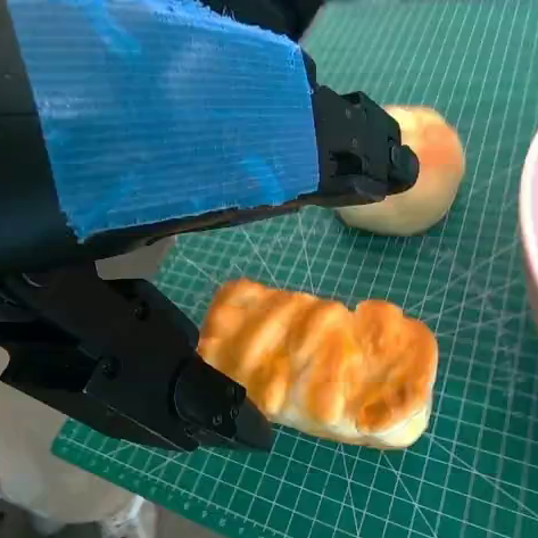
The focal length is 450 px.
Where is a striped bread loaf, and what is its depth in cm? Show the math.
Position in the image: (321, 359)
Edges: (306, 434), (327, 299)
Size in pixels = sqrt((327 - 306)**2 + (434 - 299)**2) = 137 px
True size ~ 5.8 cm
Depth = focal length * true size / size in pixels = 450 * 5.8 / 137 = 19.1 cm
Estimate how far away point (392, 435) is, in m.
0.169
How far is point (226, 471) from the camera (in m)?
0.204
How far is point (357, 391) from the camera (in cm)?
17.5
